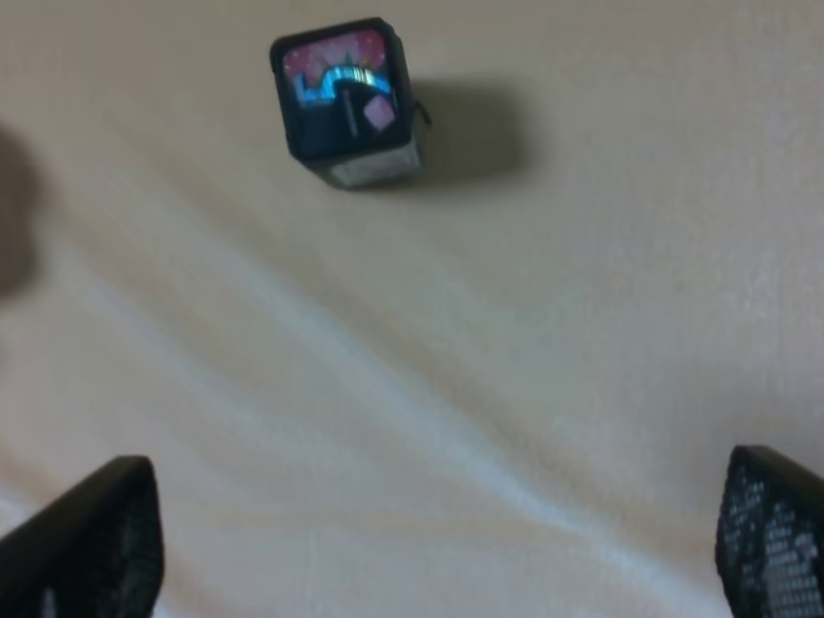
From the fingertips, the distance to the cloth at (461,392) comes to 22 cm.
